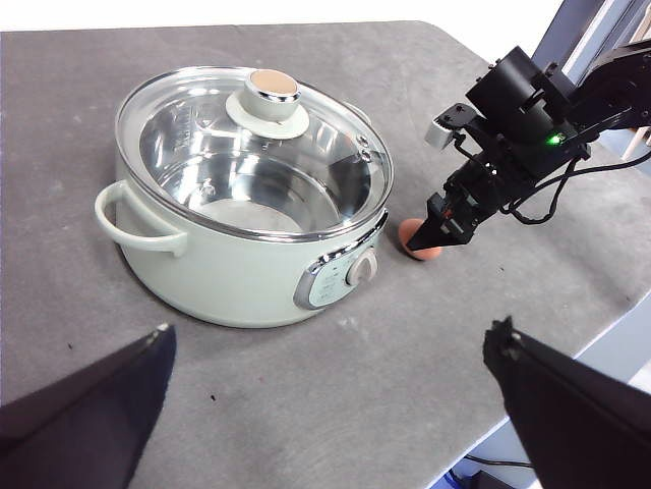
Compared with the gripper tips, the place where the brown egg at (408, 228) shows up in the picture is higher.
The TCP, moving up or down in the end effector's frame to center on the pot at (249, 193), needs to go 6.0 centimeters down.
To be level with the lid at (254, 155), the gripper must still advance 39.9 centimeters.
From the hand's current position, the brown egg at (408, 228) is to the right.
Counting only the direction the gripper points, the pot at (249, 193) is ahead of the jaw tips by 40.9 centimeters.
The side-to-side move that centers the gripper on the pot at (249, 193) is 9.7 centimeters to the left.
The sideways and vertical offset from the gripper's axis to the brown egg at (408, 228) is 9.2 centimeters to the right and 10.7 centimeters down.
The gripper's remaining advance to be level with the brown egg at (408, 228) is 42.1 centimeters.
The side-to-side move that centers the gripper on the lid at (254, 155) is 8.7 centimeters to the left.
